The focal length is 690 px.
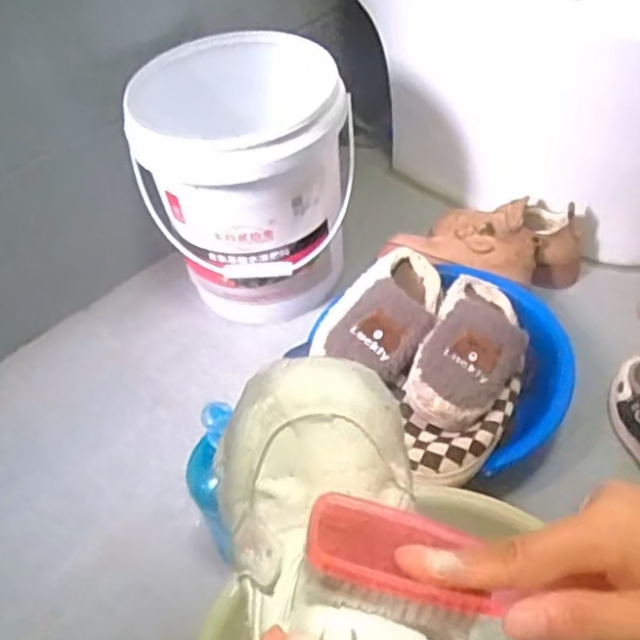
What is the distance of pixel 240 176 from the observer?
872mm

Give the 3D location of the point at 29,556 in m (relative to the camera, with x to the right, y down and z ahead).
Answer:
(-0.361, 0.294, 0.868)

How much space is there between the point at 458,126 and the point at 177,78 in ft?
1.47

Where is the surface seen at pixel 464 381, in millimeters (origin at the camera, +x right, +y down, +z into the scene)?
(162, 69, 772)

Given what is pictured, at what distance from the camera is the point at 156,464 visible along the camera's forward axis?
0.91m

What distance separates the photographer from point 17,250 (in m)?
1.01

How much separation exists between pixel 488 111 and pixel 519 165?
103 mm

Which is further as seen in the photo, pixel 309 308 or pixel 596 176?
pixel 309 308

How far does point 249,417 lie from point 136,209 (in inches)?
31.66

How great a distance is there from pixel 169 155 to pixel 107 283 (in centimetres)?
31.3

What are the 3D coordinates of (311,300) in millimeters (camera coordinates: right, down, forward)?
(-14, -31, 1097)

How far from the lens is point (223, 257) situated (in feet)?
3.19

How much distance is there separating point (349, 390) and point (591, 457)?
694mm

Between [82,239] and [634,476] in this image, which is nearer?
[634,476]

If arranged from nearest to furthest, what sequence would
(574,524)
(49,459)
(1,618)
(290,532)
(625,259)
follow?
(574,524), (290,532), (1,618), (49,459), (625,259)

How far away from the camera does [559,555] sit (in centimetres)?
26.3

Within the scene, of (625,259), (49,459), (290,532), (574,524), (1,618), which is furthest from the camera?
(625,259)

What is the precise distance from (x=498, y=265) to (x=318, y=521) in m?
0.77

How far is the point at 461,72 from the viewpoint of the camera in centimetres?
106.6

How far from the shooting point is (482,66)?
1056 millimetres

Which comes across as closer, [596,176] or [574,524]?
[574,524]

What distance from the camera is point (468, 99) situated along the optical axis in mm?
1091

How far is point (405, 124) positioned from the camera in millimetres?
1139
